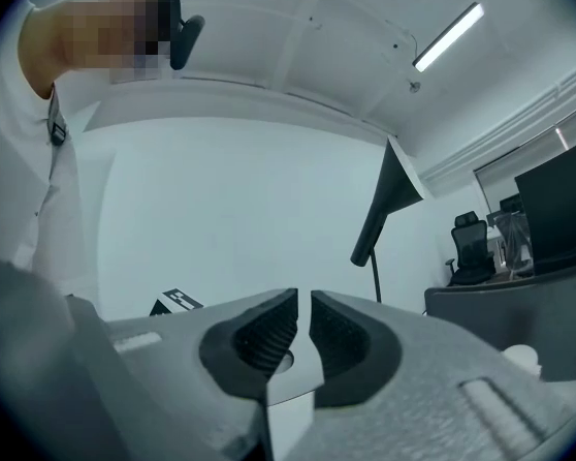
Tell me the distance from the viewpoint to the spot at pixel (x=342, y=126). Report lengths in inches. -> 87.6
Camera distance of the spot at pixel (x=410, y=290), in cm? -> 157.2
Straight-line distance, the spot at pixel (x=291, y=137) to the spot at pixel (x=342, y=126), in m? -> 1.367
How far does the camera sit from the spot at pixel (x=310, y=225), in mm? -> 1338
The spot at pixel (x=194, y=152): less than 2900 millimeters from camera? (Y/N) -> Y
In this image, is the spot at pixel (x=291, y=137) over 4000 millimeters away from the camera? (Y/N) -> N
